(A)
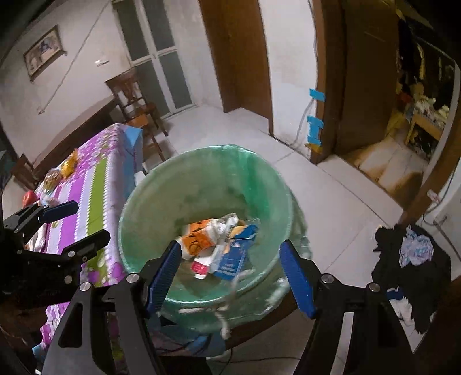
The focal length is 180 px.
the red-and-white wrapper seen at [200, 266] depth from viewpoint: 30.7 cm
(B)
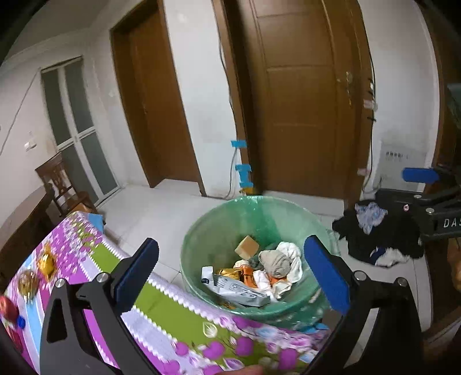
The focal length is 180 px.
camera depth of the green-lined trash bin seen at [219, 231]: 38.1 cm
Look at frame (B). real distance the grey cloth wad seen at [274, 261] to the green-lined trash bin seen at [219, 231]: 13.8 cm
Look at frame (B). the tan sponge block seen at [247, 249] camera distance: 38.9 cm
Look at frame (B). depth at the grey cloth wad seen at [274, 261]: 30.5 cm
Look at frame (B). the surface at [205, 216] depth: 35.1 cm
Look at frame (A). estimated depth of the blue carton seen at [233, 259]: 28.5 cm
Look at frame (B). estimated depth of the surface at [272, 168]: 152.9 cm
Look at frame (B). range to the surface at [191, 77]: 111.4 cm
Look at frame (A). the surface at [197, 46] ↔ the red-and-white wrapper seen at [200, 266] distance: 247.9 cm
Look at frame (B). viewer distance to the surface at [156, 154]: 209.7 cm
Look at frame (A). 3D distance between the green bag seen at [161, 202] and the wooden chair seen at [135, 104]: 230.9 cm
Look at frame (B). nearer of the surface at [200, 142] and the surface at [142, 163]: the surface at [200, 142]
